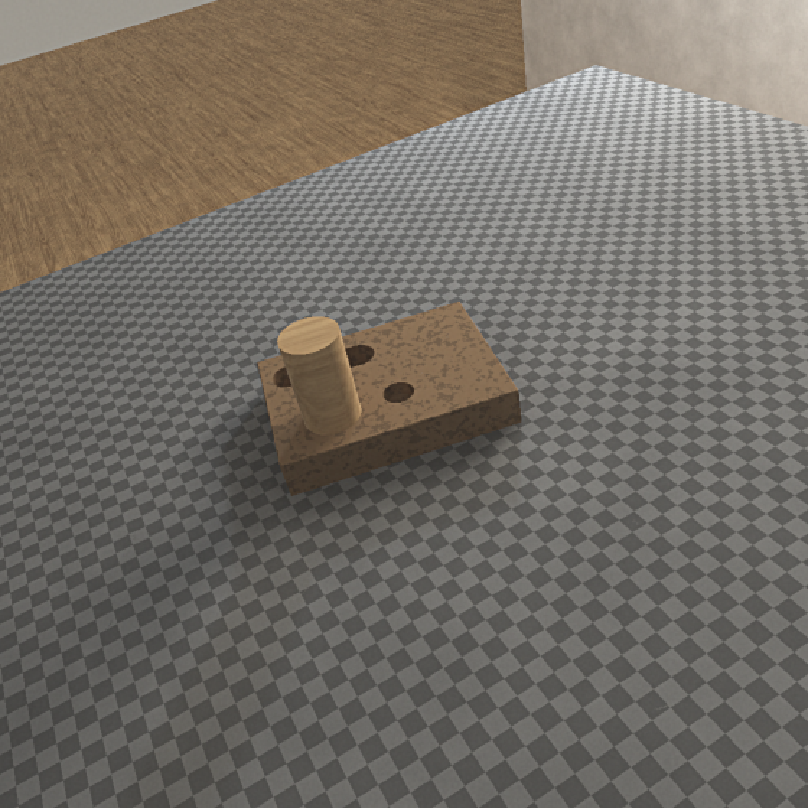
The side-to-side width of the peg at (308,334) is 28 millimeters.
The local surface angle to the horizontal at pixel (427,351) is 0°.
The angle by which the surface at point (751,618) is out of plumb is 90°.
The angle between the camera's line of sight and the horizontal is 40°.
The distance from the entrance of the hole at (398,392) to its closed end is 8 millimeters.
